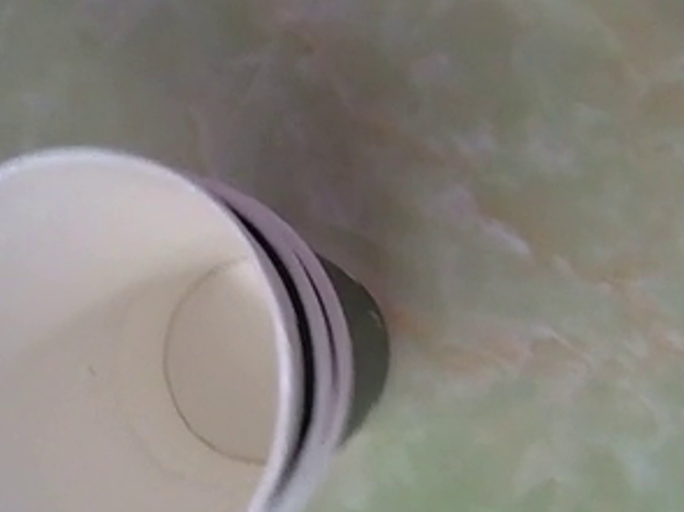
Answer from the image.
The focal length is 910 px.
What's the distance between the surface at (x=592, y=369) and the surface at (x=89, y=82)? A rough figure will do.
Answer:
Approx. 0.21 metres.
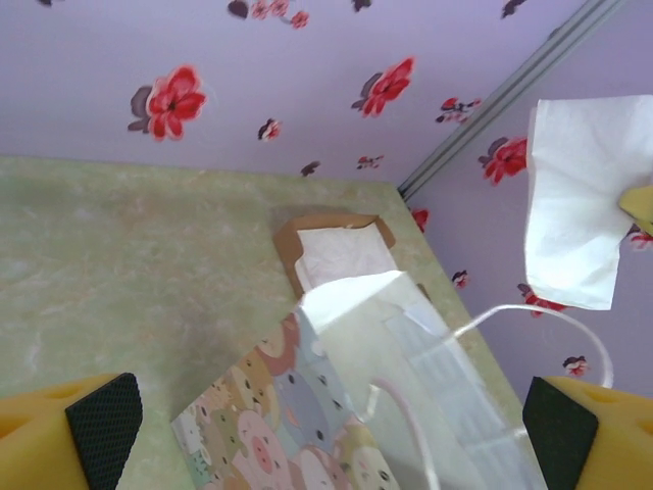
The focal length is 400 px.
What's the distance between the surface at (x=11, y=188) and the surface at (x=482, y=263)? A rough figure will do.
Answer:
Approx. 0.81 metres.
